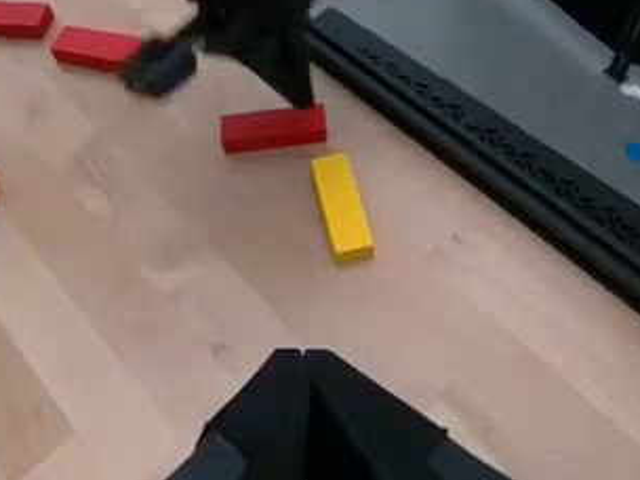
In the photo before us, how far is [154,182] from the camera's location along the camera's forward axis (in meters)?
0.492

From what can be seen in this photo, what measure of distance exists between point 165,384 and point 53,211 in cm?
16.3

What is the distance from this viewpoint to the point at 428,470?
0.220 feet

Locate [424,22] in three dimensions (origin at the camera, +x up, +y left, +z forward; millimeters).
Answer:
(538, -252, 1732)

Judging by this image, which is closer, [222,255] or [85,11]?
[222,255]

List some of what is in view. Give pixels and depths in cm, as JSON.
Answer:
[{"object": "red block", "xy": [272, 131], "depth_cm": 49.4}]

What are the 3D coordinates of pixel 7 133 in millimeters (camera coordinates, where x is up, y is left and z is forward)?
(85, 250, 521)

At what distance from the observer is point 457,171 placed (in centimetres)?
48.2

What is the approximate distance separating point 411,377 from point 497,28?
147.0 centimetres

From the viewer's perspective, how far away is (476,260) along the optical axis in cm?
45.1

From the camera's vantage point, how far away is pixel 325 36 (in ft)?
1.750

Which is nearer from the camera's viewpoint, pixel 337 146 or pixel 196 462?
pixel 196 462

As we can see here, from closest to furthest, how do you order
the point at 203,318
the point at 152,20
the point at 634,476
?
the point at 634,476 → the point at 203,318 → the point at 152,20

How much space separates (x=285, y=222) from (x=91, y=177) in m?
0.153

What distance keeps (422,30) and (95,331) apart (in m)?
1.458

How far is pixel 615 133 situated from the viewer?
1.541 metres

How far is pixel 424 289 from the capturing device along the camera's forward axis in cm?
44.2

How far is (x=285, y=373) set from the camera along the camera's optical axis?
93 millimetres
